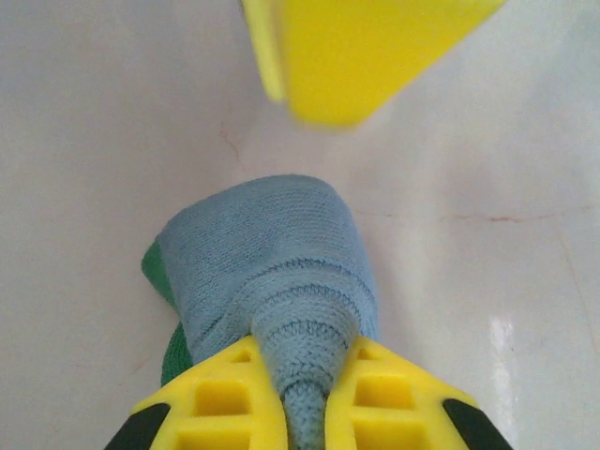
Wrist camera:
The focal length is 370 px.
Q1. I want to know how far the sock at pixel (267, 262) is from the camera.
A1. 9.6cm

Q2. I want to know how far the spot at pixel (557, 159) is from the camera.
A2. 19.2cm

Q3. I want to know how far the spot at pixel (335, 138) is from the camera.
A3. 19.8cm

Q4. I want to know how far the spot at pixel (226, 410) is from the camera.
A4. 6.9cm

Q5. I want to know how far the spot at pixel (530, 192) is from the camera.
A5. 18.0cm

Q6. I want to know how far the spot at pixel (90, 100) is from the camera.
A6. 21.2cm

